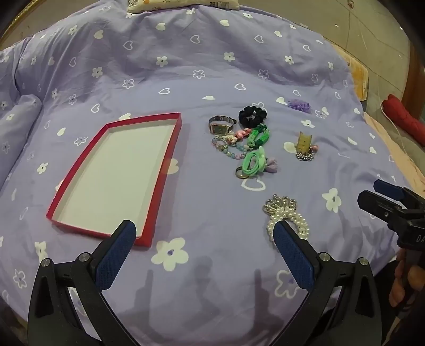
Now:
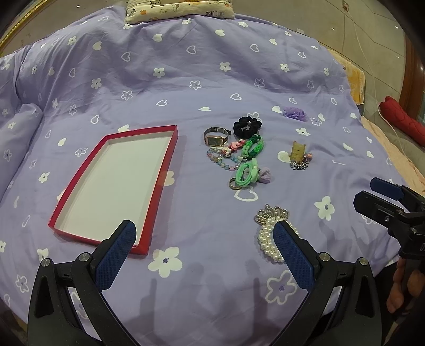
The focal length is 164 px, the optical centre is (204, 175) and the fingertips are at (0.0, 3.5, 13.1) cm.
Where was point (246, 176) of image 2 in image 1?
[253, 165]
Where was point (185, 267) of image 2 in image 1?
[191, 260]
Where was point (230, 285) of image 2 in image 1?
[238, 279]
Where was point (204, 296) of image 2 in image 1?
[212, 291]
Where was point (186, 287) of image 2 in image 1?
[192, 282]
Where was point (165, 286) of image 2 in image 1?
[169, 281]
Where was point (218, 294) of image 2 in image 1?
[226, 288]
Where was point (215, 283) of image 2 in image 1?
[223, 277]
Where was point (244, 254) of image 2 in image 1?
[253, 246]
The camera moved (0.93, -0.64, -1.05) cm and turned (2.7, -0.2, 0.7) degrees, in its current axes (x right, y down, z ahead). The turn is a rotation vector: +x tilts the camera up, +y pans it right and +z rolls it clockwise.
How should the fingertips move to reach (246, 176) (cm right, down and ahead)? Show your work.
Match in image 1: (253, 165)
Lens distortion: small
Corrected for the turn = (253, 165) rotated by (-2.7, 0.2, -0.7) degrees = (253, 172)
Disparity in x = 253 − 246 = 7 px, too small to triangulate
Estimated depth ≈ 27.4 cm
Right of the camera ≈ 7.1 cm
Down from the camera ≈ 0.3 cm
Offset = (right, down, depth) − fingertips = (7.1, 0.3, 27.4) − (0.0, 3.5, 13.1) = (7.1, -3.2, 14.3) cm
Would closing now pinch that exact spot? no
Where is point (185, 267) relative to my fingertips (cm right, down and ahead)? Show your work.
Match in image 1: (191, 260)
Lens distortion: too large to triangulate
Estimated depth ≈ 16.2 cm
Right of the camera ≈ -2.2 cm
Down from the camera ≈ 10.4 cm
Offset = (right, down, depth) − fingertips = (-2.2, 10.4, 16.2) − (0.0, 3.5, 13.1) = (-2.2, 6.9, 3.1) cm
Would closing now pinch that exact spot? no
